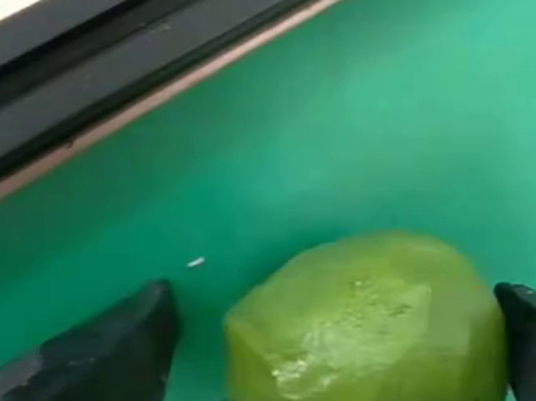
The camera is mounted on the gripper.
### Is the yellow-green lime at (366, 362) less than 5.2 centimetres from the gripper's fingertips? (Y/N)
Y

